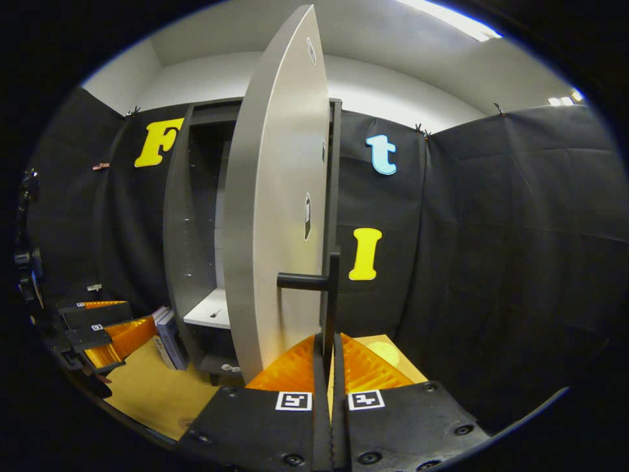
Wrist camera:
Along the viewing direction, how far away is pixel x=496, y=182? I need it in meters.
about 0.613 m
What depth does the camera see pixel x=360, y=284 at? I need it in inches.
about 39.9 in
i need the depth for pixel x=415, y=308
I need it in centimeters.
about 100.9 cm
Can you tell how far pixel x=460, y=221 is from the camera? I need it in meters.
about 0.816 m
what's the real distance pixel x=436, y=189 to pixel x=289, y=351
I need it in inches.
about 45.6 in
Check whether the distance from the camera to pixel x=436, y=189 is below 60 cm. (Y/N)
N
